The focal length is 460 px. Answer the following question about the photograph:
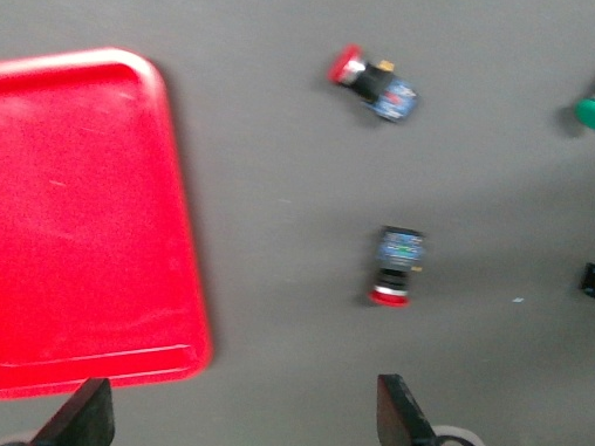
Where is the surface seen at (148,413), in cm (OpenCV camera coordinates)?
(-17.2, 22.0, 50.8)

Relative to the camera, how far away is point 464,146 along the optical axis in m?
0.46

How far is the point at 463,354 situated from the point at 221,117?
0.37 m

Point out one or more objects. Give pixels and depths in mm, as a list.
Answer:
- red tray (43, 218): 444 mm

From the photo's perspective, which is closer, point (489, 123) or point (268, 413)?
point (489, 123)

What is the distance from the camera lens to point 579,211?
483 mm

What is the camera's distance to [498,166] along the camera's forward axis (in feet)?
1.53

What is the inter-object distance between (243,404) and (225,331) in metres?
0.09

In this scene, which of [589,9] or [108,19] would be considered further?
[589,9]

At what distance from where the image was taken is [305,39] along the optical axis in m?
0.42

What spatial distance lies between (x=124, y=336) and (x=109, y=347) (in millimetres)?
22

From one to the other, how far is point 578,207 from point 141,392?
1.681ft

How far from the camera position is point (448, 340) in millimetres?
510

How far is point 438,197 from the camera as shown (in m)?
0.47

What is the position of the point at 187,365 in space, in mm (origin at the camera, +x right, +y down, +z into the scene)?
(-118, 153, 478)

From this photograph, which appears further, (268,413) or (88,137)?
(268,413)

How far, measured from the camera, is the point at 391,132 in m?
0.45

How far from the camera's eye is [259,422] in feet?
1.71
